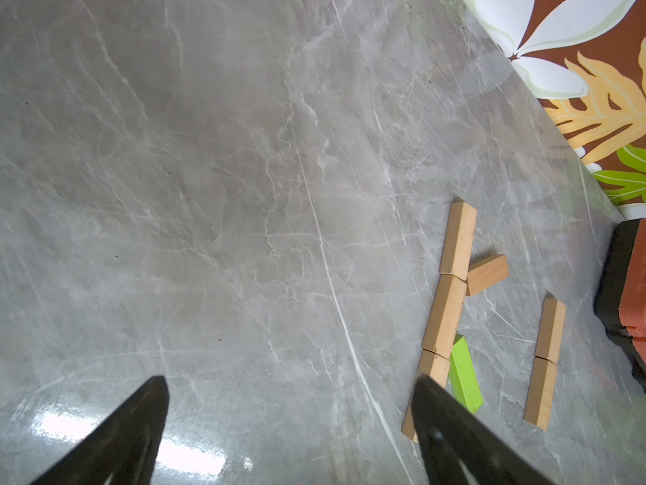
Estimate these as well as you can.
- Ignoring left-right and up-down, how far ahead of the fingers along the gripper's axis is the lime-green block at 463,379 in cm? A rough figure will do.
- 13 centimeters
- How far across, left or right, is the lime-green block at 463,379 from the jaws in cm? A rough figure will do.
- 18 centimeters to the right
- Is the gap between the fingertips and the slanted plain plank at 458,245 smaller than 19 centimeters?
- no
